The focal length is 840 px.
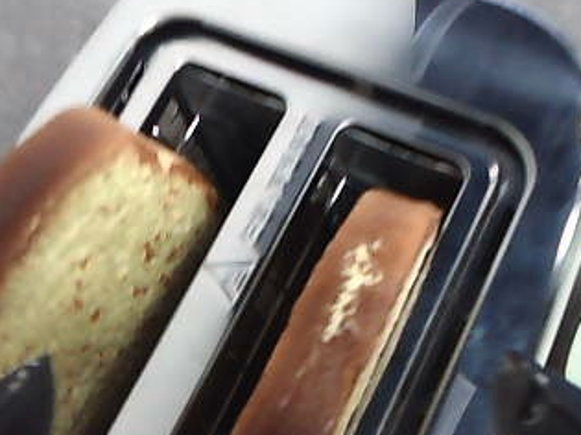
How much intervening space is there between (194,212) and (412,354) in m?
0.07

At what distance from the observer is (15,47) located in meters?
0.48

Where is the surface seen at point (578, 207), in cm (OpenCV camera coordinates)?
(7.3, -0.3, 21.3)

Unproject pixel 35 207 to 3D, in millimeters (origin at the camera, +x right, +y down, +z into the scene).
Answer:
(-56, -2, 183)

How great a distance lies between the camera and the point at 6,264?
0.18 meters

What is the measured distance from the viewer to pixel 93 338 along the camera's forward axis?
217 mm

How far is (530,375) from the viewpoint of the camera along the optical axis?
0.12 metres

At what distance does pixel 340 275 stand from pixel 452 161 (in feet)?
0.20

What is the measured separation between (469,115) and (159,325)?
4.23 inches

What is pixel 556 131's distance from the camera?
21.9cm

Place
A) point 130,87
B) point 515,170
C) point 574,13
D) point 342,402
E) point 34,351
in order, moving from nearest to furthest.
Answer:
point 342,402 → point 34,351 → point 515,170 → point 130,87 → point 574,13

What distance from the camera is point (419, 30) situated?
237 millimetres

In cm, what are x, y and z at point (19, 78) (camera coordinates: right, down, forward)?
(-15.3, -7.9, 47.2)

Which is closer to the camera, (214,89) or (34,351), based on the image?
(34,351)

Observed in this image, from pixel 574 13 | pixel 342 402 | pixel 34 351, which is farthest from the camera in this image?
pixel 574 13

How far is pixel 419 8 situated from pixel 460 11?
1.1 centimetres

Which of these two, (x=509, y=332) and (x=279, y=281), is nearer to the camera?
(x=509, y=332)

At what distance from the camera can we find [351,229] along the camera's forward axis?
0.18 m

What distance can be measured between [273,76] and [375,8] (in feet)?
0.12

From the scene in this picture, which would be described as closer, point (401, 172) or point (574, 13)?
point (401, 172)

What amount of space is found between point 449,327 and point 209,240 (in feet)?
0.27

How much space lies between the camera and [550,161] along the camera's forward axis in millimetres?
217

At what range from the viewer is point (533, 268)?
0.21 m
